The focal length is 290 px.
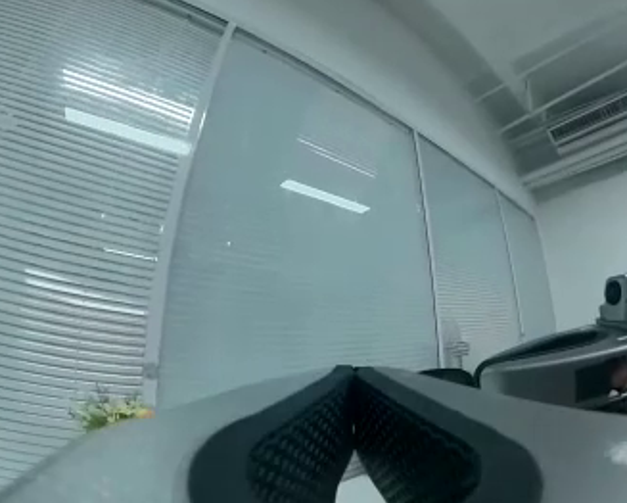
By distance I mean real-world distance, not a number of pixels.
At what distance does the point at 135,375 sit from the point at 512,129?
11.630 ft

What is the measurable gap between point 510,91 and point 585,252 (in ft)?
5.797

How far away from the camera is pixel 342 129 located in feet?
3.865

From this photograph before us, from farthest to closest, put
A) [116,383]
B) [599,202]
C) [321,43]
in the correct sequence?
[599,202], [321,43], [116,383]

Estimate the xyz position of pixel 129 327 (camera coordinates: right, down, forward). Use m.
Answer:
(-0.434, 0.181, 0.625)

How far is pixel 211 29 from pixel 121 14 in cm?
34.3

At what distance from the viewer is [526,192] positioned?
256.1cm

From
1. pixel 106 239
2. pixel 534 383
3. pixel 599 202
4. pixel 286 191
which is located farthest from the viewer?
pixel 599 202

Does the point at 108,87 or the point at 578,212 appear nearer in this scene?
the point at 108,87

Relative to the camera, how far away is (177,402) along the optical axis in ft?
2.100

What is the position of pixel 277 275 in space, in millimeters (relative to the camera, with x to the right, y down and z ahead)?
(-110, 72, 868)

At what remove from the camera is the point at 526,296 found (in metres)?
1.900

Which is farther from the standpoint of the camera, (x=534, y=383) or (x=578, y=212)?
(x=578, y=212)

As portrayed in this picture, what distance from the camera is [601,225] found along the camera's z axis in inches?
81.20

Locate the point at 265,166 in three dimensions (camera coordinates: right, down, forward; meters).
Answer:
(-0.162, -0.282, 0.933)

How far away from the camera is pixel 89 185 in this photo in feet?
2.080

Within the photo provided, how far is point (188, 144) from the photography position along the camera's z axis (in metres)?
0.800

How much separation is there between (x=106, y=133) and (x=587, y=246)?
3601 mm

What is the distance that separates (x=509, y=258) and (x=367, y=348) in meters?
1.565

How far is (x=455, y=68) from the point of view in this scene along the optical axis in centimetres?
215.0

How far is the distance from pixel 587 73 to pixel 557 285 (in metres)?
2.100

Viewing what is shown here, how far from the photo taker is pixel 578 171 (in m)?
2.131
